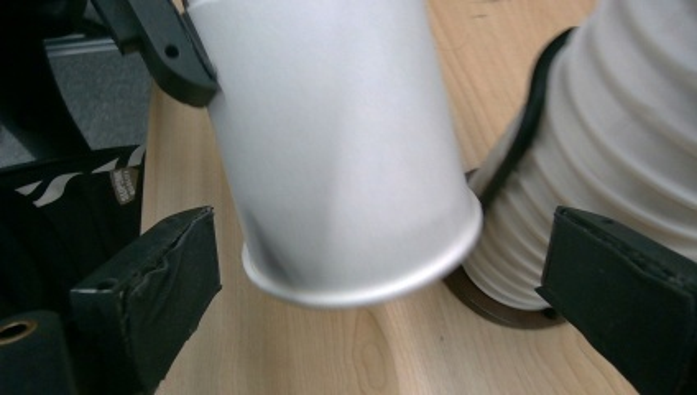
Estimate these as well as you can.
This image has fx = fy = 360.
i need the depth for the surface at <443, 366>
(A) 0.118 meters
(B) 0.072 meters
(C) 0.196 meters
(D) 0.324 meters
(C) 0.196 meters
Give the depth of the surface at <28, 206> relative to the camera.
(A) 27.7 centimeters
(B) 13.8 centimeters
(A) 27.7 centimeters
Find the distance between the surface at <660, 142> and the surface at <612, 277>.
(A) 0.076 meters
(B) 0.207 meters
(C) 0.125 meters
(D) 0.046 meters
(D) 0.046 meters
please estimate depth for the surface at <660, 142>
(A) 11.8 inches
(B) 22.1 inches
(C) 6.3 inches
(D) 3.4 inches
(D) 3.4 inches
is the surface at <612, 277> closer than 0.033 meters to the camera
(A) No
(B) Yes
(A) No
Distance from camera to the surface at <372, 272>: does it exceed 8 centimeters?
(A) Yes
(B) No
(A) Yes
